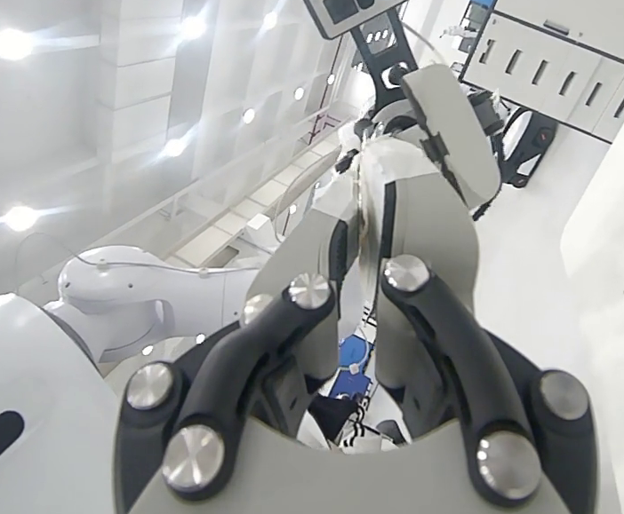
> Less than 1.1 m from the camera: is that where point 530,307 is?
No.
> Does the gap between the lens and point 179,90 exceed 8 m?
No.
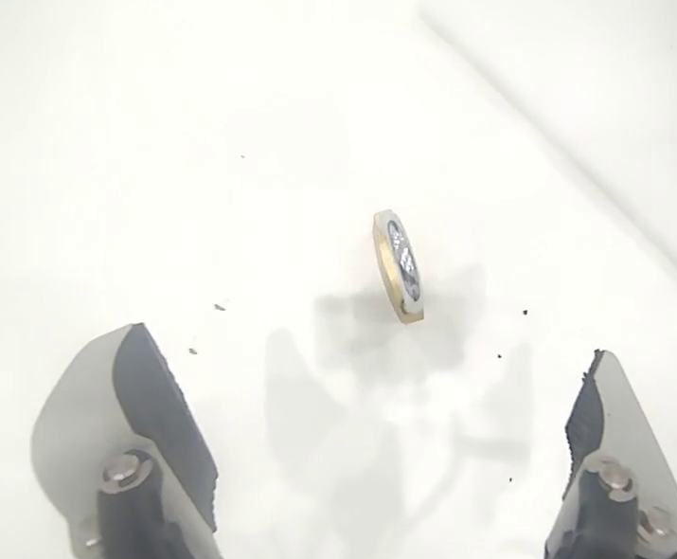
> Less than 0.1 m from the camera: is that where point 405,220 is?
No.
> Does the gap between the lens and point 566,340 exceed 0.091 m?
Yes.
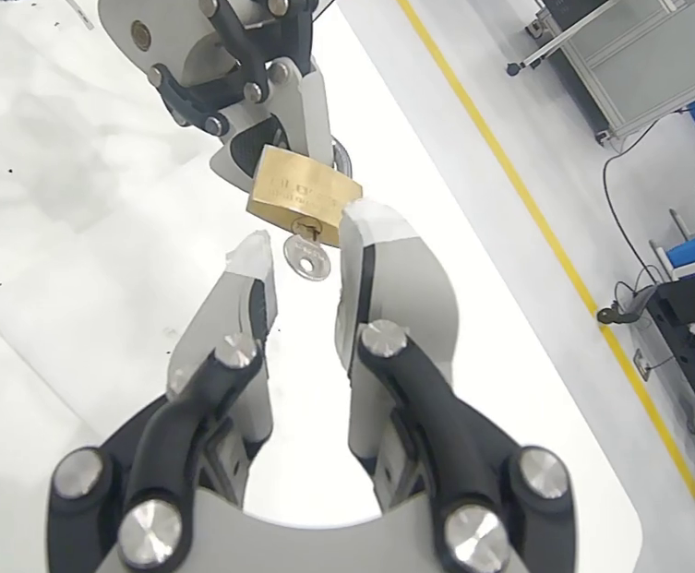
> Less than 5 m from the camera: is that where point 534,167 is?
Yes.
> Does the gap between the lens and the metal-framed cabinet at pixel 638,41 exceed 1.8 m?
Yes.
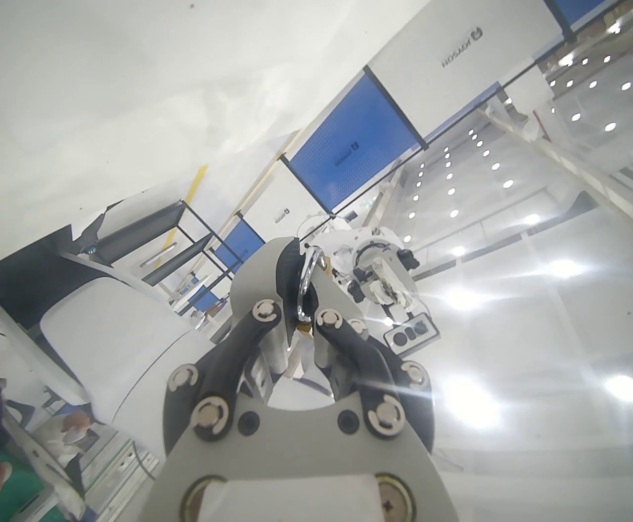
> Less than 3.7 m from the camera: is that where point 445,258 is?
No.
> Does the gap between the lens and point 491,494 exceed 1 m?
Yes.
